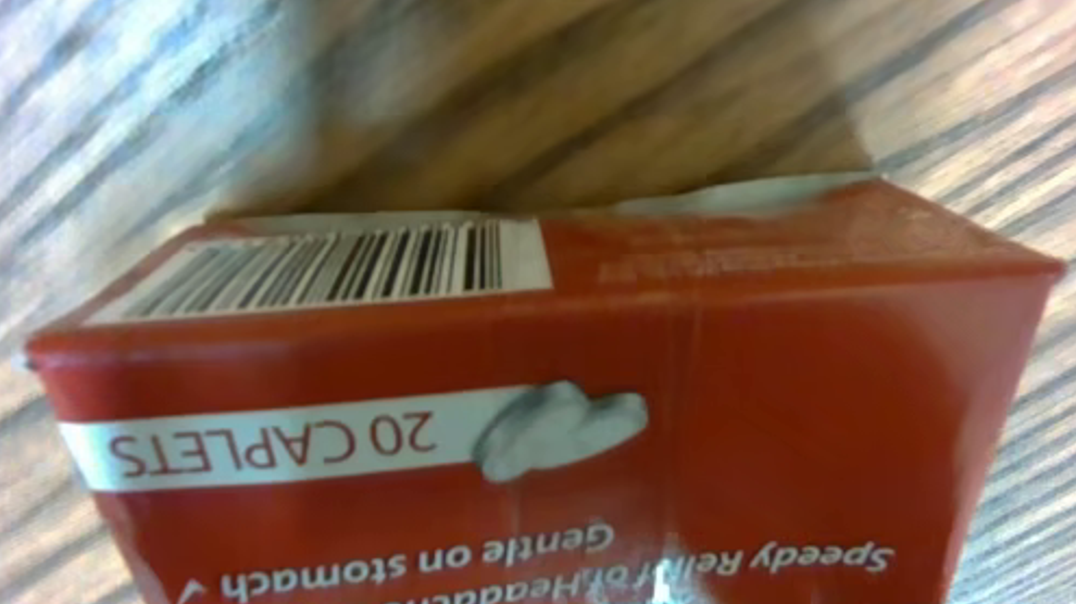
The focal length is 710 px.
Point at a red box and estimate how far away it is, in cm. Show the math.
Position in the image: (531, 472)
Endpoints: (104, 515), (989, 458)
Size in the image = √((989 - 104)² + (515 - 458)²) = 887 px
Physical size ≈ 6.7 cm
Distance = focal length × physical size / size in the image = 710 × 6.7 / 887 = 5.4 cm
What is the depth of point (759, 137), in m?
0.070
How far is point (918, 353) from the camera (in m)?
0.051
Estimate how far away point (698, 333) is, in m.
0.048
